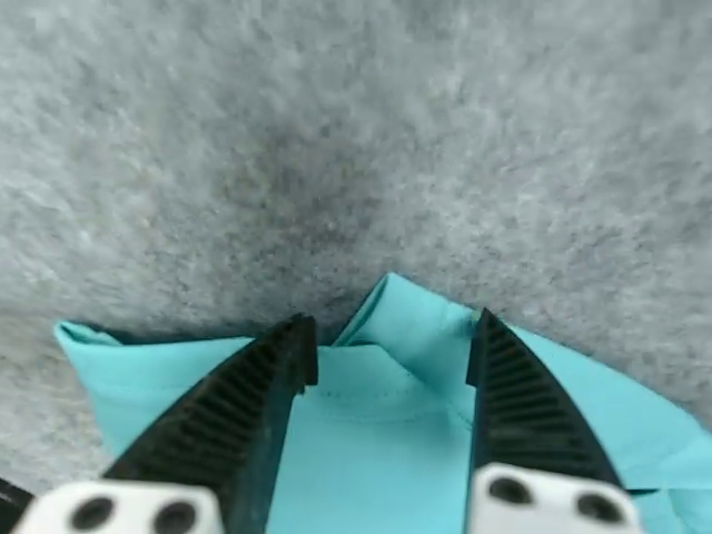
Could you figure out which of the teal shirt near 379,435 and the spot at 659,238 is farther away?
the teal shirt near 379,435
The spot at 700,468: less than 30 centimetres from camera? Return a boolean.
true
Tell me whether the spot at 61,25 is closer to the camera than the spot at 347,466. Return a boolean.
true
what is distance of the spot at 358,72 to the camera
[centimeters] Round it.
10 centimetres
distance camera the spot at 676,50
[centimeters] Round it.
9 centimetres
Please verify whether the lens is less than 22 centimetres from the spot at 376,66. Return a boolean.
true
